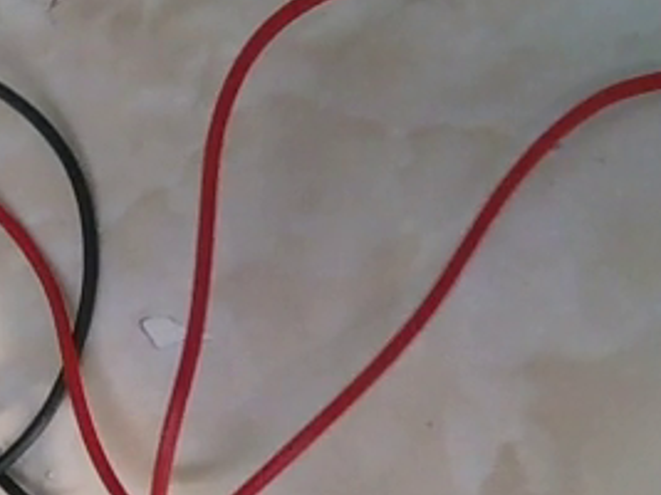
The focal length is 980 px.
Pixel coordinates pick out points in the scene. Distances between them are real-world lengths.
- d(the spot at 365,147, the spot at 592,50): 46 mm
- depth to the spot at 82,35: 213 mm
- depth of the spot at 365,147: 199 mm
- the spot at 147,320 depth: 209 mm
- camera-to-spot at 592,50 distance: 189 mm
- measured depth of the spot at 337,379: 199 mm
